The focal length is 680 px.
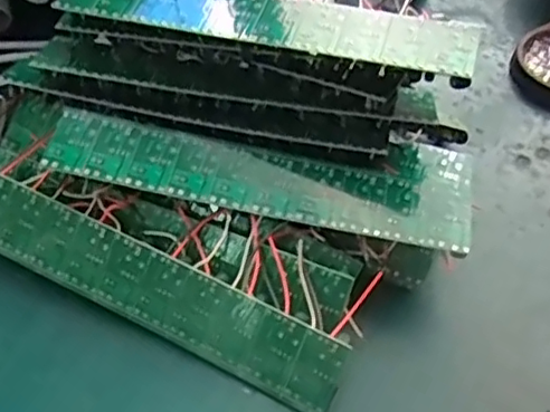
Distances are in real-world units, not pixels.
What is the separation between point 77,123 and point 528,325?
0.244 m

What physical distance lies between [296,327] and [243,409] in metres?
0.046

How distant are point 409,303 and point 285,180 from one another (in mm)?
88

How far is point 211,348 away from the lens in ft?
1.043

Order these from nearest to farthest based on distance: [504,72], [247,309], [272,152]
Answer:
[247,309], [272,152], [504,72]

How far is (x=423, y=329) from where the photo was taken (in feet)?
1.103

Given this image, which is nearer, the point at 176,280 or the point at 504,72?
the point at 176,280

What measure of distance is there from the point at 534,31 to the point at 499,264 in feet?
0.580

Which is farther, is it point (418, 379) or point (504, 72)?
point (504, 72)

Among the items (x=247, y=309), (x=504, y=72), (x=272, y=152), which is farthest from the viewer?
(x=504, y=72)

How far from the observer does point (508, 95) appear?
427mm

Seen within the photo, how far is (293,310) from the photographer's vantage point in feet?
1.036

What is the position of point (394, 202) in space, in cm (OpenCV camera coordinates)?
(5.7, -0.2, 33.0)

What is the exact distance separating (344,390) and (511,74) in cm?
23.7

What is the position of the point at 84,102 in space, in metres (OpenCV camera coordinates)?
(-0.099, -0.054, 0.350)

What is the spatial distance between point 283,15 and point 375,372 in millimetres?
175

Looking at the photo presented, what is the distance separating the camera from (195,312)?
0.318m

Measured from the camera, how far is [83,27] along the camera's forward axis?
34.7 cm

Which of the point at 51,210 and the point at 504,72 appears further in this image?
the point at 504,72

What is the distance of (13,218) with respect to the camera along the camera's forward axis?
1.117 feet

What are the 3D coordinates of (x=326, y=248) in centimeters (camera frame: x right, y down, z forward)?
(2.5, 2.1, 33.0)

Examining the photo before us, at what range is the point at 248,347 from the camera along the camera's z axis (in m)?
0.311

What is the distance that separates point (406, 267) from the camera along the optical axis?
34.5 centimetres
